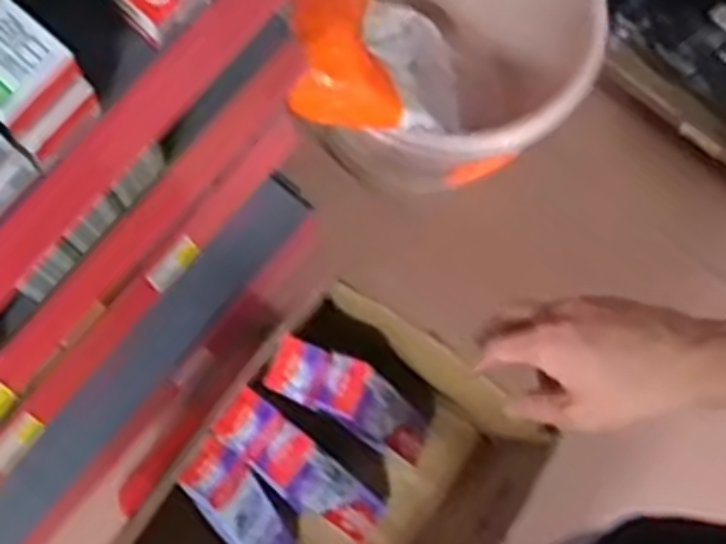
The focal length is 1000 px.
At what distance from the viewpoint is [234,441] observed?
0.80 metres

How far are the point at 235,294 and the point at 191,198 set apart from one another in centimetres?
35.1

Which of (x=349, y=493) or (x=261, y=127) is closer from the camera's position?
(x=349, y=493)

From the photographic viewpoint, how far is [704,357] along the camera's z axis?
0.55 meters

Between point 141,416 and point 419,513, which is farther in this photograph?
point 141,416

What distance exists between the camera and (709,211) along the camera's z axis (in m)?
1.58

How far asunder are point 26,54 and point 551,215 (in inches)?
47.87

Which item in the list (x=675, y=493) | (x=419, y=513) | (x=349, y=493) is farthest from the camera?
(x=419, y=513)

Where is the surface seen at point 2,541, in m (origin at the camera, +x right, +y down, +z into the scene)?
(-0.445, 0.334, 1.193)

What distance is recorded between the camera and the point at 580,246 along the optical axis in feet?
5.36

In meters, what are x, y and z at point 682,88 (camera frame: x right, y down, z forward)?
(0.422, -0.247, 1.411)

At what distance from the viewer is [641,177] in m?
1.59

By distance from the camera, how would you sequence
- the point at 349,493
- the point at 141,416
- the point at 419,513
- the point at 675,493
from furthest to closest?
the point at 141,416 > the point at 419,513 > the point at 349,493 > the point at 675,493

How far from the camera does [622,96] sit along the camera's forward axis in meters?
1.56

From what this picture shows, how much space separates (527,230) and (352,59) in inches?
25.61

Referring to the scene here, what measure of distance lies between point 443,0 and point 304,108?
477mm

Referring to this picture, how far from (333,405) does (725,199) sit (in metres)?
0.96

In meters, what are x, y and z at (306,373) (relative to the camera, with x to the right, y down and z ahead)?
(-0.047, 0.081, 0.805)

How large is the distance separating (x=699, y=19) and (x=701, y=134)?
0.499 ft

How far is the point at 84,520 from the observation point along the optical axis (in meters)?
1.26

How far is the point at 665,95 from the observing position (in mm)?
1424

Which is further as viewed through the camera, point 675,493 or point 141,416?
point 141,416

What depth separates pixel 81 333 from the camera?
0.93 meters
